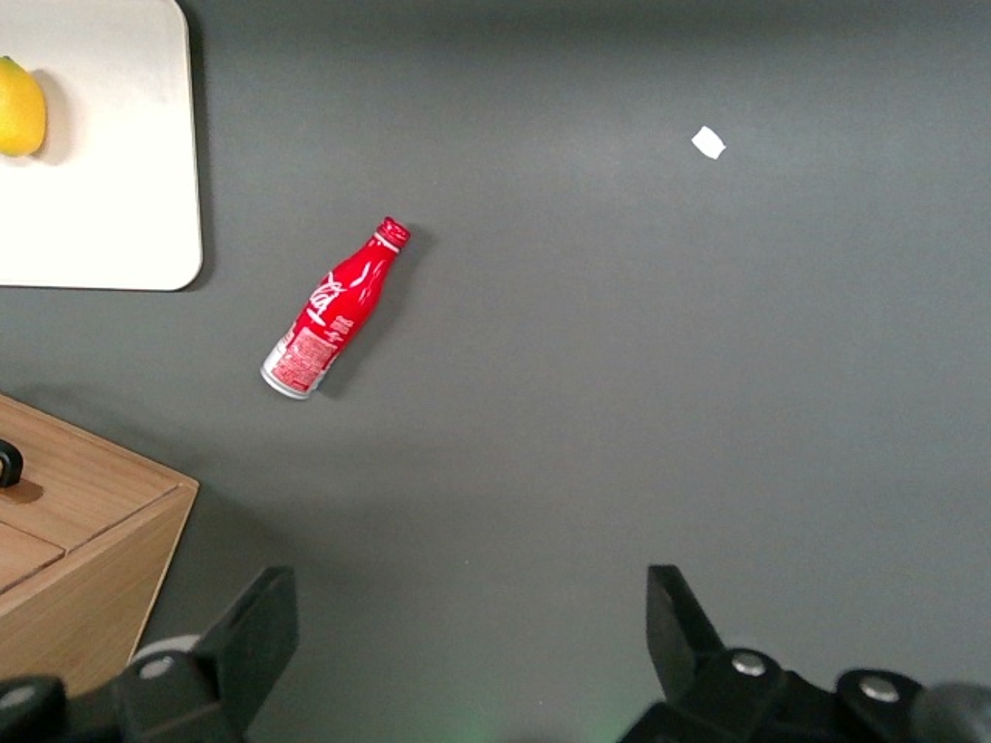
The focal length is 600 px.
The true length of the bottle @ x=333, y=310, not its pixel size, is nineteen centimetres.
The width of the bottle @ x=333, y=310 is five centimetres.
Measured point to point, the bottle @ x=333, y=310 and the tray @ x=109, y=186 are twenty-six centimetres apart.
